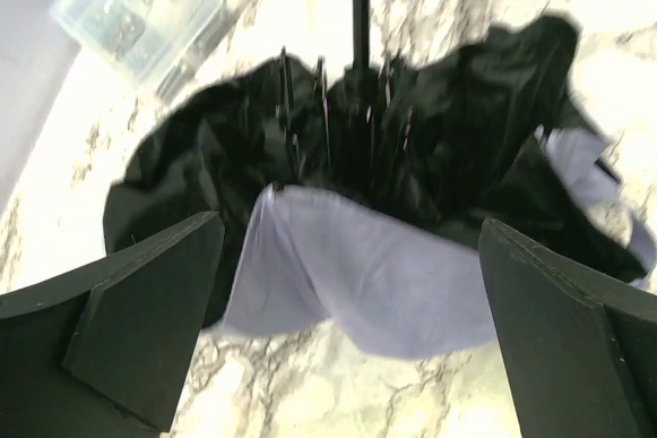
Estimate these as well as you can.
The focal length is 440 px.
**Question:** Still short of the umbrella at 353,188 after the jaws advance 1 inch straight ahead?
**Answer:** yes

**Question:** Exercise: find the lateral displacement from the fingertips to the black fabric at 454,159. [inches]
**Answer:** right: 2.1 inches

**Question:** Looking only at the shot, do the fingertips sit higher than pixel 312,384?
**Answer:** yes

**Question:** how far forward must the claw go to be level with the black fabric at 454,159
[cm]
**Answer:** 7.4 centimetres

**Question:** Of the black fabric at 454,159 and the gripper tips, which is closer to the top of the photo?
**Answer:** the black fabric at 454,159

